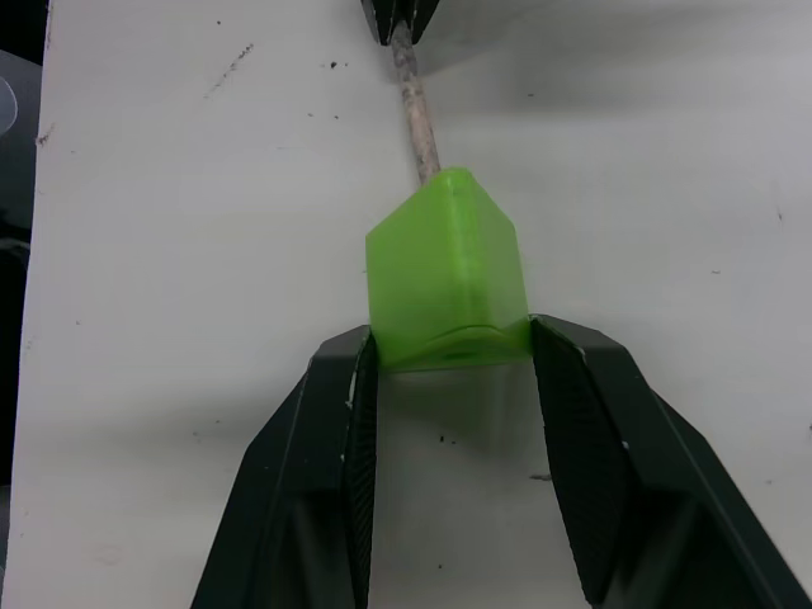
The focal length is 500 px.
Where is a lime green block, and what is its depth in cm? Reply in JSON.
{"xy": [444, 265], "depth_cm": 8.3}
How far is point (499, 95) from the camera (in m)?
0.116
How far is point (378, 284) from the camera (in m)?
0.097
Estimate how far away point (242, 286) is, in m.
0.105
